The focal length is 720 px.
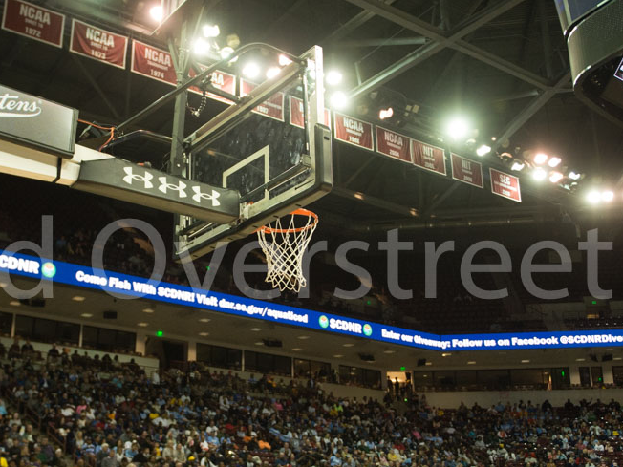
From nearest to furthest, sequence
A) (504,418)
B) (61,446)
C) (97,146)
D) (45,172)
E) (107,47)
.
(45,172), (97,146), (107,47), (61,446), (504,418)

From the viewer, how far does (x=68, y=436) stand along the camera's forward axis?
52.7 feet

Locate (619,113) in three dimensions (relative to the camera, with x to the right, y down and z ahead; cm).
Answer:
(299, -117, 751)

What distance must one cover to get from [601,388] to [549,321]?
377 cm

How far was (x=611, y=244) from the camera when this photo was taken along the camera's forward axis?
3252 cm

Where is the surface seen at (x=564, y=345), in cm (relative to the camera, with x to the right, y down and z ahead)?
(957, 431, 2873)

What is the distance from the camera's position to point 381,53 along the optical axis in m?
16.3

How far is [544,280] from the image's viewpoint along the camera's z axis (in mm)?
33350

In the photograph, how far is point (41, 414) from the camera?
17.0 m

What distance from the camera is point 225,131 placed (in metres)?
6.84

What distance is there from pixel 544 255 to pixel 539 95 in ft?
62.0

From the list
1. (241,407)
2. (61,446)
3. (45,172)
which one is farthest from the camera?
(241,407)

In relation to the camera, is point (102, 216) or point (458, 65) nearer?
point (458, 65)

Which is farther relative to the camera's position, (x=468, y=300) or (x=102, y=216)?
(x=468, y=300)

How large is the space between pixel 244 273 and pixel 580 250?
53.8ft

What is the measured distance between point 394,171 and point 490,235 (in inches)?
422

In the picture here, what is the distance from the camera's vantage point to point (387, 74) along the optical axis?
48.5 feet

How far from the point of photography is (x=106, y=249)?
2307 centimetres

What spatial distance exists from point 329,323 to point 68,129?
2048cm

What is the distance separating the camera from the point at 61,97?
705 inches

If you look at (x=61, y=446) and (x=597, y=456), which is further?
(x=597, y=456)

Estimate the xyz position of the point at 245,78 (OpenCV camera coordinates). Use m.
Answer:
(-1.25, -2.86, 13.34)

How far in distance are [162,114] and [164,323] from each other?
9.24m
